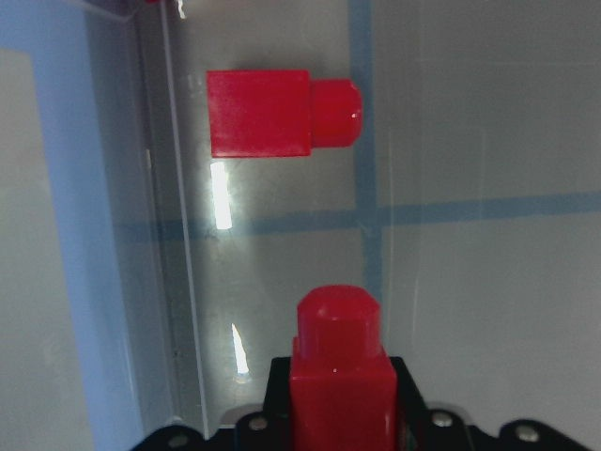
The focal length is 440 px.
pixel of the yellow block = no yellow block in this image
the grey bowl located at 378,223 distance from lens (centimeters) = not in the image
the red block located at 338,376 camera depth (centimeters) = 12.4
